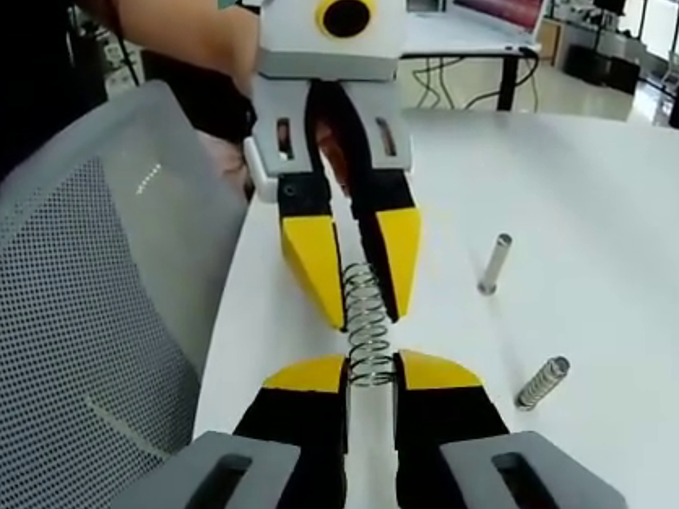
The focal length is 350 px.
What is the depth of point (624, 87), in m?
3.69
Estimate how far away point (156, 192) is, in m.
0.25
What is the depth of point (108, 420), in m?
0.14
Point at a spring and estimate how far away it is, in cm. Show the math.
Position in the image: (371, 327)
Edges: (346, 325), (388, 323)
Size in pixels = sqrt((388 - 346)^2 + (325 - 323)^2) = 42 px
Physical size ≈ 1.7 cm
Depth = focal length * physical size / size in pixels = 350 * 1.7 / 42 = 14.2 cm
